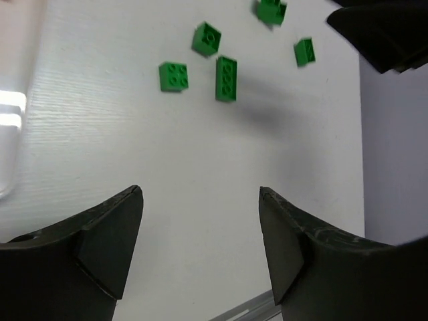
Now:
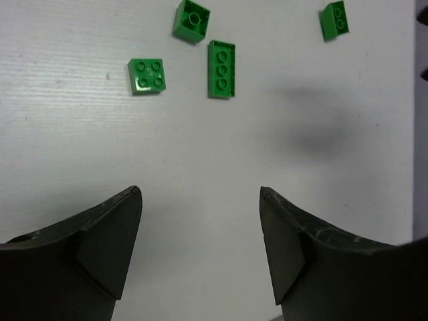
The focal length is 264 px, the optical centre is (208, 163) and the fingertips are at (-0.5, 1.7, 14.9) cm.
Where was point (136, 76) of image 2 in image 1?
[168, 75]
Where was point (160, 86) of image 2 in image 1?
[185, 85]
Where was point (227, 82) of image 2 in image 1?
[230, 88]
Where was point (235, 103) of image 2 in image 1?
[235, 106]
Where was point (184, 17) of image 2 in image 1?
[203, 35]
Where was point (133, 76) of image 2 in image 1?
[165, 75]
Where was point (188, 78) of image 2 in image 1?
[202, 83]
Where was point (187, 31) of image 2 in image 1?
[204, 46]
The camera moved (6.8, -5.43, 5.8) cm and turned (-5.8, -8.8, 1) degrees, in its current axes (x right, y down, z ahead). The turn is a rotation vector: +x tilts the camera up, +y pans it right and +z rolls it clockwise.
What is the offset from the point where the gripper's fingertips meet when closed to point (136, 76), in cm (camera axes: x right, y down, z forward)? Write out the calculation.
Same point in image 1: (168, 75)
Lens distortion: small
Corrected for the turn = (168, 75) rotated by (5.8, 8.8, -1) degrees = (206, 46)
Shift in x = 206 − 136 = 70 px
Pixels from centre = 206 − 208 = -2 px
Depth = (focal length × move right − pixels from centre × move ahead) / shift = (264 × 6.8 − (-2) × 5.8) / 70 = (1795.2 − (-11.6)) / 70 = 1806.8 / 70 = 25.8 cm
Right of the camera ≈ -7.2 cm
Down from the camera ≈ -8.6 cm
From the fingertips = (right, down, depth) − fingertips = (-7.2, -8.6, 25.8) − (-0.5, 1.7, 14.9) = (-6.7, -10.3, 10.9) cm
Would the fingertips close on that exact spot? no
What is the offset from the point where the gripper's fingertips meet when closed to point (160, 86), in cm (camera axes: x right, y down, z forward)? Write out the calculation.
Same point in image 1: (185, 85)
Lens distortion: small
Corrected for the turn = (185, 85) rotated by (5.8, 8.8, -1) degrees = (224, 55)
Shift in x = 224 − 160 = 64 px
Pixels from centre = 224 − 208 = 16 px
Depth = (focal length × move right − pixels from centre × move ahead) / shift = (264 × 6.8 − 16 × 5.8) / 64 = (1795.2 − 92.8) / 64 = 1702.4 / 64 = 26.6 cm
Right of the camera = (x − centre x) × depth / focal length = (160 − 208) × 26.6 / 264 = -4.8 cm
Down from the camera = (y − centre y) × depth / focal length = (86 − 163) × 26.6 / 264 = -7.8 cm
From the fingertips = (right, down, depth) − fingertips = (-4.8, -7.8, 26.6) − (-0.5, 1.7, 14.9) = (-4.3, -9.5, 11.7) cm
Would the fingertips close on that exact spot? no
